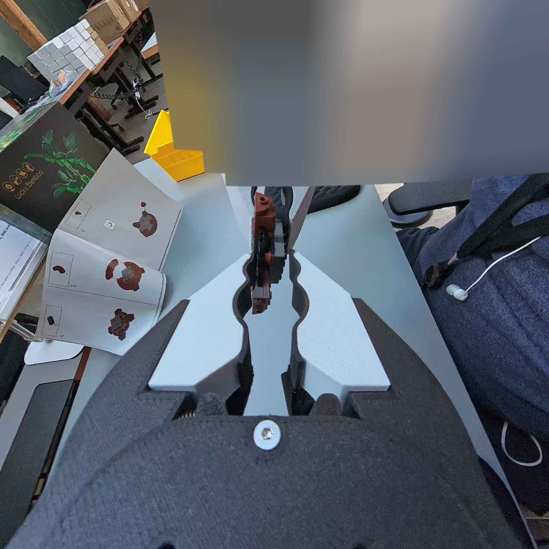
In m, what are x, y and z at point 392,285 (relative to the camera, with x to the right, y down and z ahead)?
(0.166, 0.015, 0.324)

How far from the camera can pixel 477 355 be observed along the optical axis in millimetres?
256

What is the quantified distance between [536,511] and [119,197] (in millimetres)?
808

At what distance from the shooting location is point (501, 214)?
0.208 metres

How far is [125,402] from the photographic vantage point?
0.197 feet

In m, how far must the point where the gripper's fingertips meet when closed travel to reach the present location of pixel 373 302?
0.224

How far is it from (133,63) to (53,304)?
4976 millimetres

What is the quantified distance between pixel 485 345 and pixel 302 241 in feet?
0.906

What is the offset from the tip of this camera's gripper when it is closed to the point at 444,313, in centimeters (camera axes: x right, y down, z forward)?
(21.3, 6.3, 13.5)

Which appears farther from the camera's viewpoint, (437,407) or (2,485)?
(2,485)

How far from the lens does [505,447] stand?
29.2 cm

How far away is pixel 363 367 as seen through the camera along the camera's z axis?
6.8cm

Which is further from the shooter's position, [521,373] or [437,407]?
[521,373]

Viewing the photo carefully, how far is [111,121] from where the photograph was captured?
147.30 inches

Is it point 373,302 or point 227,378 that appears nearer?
point 227,378

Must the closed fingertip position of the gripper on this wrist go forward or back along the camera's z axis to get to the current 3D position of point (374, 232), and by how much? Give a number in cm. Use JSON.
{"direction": "forward", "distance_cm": 22.0}

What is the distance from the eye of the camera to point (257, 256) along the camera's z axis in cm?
13.2

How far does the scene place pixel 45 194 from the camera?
0.355m

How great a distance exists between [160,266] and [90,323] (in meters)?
0.156

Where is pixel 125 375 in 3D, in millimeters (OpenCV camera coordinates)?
(-43, 29, 66)

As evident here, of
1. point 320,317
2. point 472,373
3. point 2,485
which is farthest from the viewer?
point 2,485

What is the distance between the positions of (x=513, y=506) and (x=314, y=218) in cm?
40.0

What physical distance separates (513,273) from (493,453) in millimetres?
170

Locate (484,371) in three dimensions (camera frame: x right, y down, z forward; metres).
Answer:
(0.231, 0.107, 0.254)

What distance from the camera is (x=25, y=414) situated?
1.372ft

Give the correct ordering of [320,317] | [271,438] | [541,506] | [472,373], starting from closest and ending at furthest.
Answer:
[271,438], [320,317], [472,373], [541,506]

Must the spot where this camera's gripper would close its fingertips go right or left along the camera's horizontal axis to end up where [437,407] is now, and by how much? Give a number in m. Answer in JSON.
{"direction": "right", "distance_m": 0.042}
